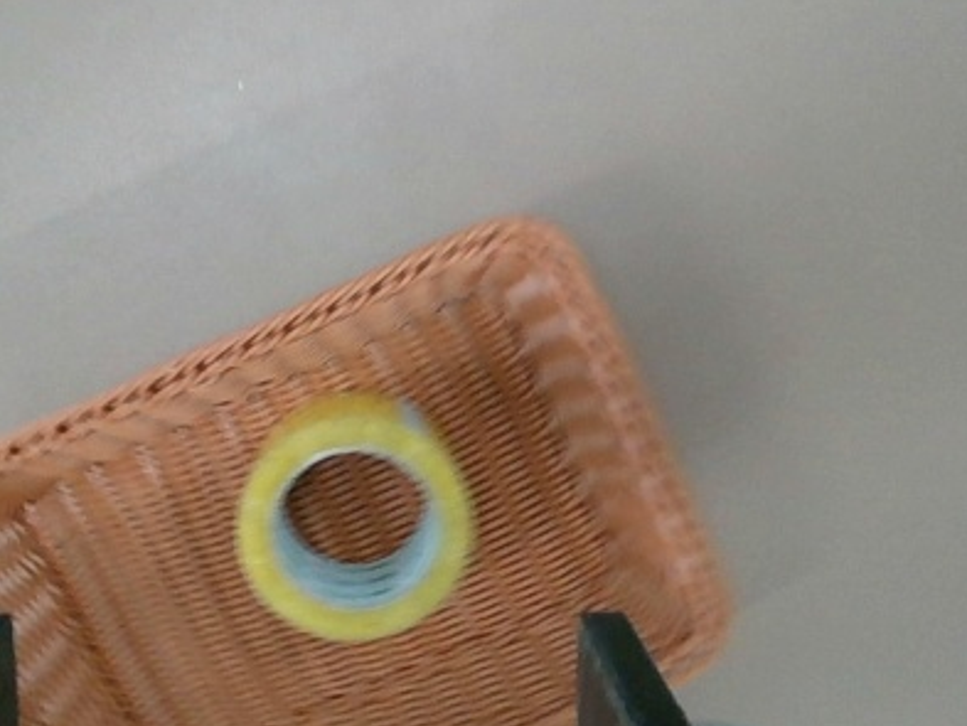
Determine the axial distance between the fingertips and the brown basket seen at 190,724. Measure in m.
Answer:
Measured along the approach axis, the fingertips are short of the brown basket seen at 190,724 by 0.330 m.
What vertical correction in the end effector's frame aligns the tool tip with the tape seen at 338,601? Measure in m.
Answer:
The up/down move of the end effector in its own frame that lines it up with the tape seen at 338,601 is 0.122 m down.
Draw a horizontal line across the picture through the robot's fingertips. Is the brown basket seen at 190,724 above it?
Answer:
No.
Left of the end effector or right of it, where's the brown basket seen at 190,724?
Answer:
Relative to the gripper, the brown basket seen at 190,724 is on the left.
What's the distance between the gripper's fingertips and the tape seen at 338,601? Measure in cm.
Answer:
The gap between the jaw tips and the tape seen at 338,601 is about 31.1 cm.
